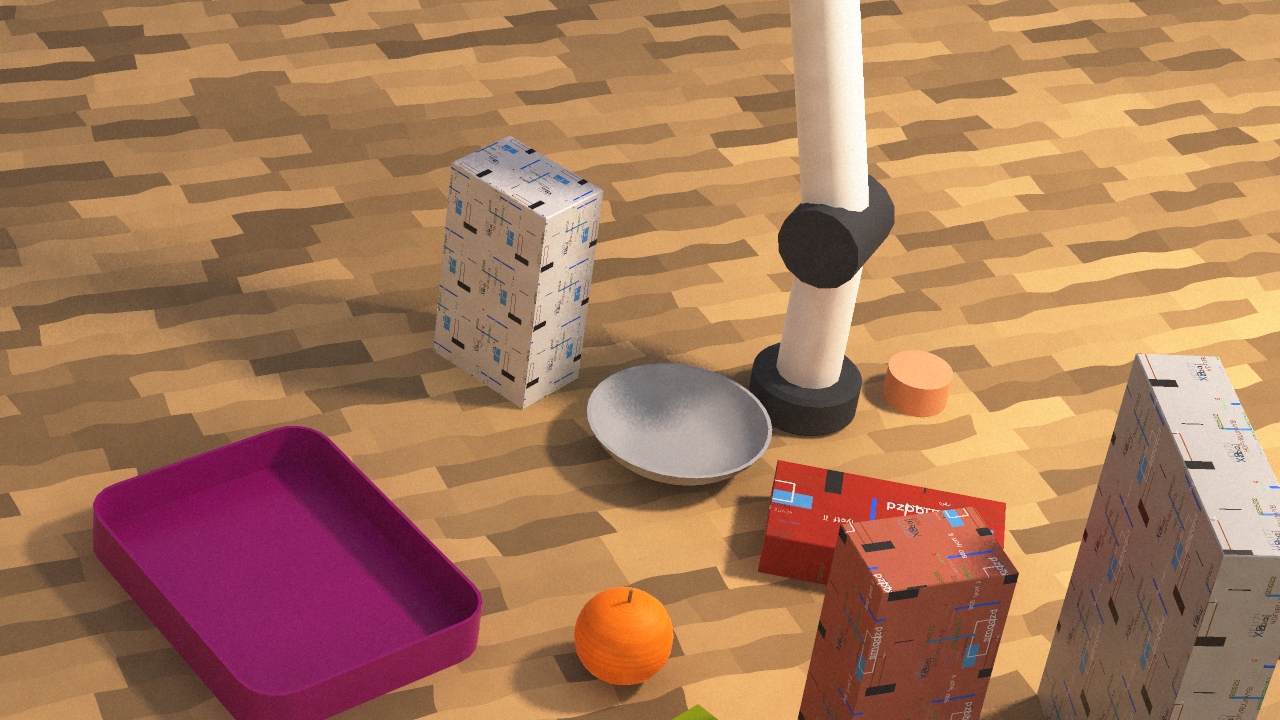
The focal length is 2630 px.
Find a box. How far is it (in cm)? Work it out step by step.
Position in the image: (516, 270)
Edges: (497, 392), (531, 148)
Size in pixels = √((531 - 497)² + (392 - 148)²) = 246 px
Real size ≈ 19.1 cm
Distance = focal length × real size / size in pixels = 2630 × 19.1 / 246 = 204.2 cm
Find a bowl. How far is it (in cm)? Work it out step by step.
Position in the image: (679, 423)
Edges: (587, 411), (770, 437)
Size in pixels = √((770 - 587)² + (437 - 411)²) = 185 px
Real size ≈ 13.9 cm
Distance = focal length × real size / size in pixels = 2630 × 13.9 / 185 = 197.6 cm
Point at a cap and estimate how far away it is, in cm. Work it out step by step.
Position in the image: (917, 383)
Edges: (886, 376), (949, 391)
Size in pixels = √((949 - 886)² + (391 - 376)²) = 65 px
Real size ≈ 5.1 cm
Distance = focal length × real size / size in pixels = 2630 × 5.1 / 65 = 206.4 cm
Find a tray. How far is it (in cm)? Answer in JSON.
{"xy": [285, 576], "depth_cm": 181.3}
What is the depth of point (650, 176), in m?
2.30
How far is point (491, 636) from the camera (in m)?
1.79
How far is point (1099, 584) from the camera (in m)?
1.70
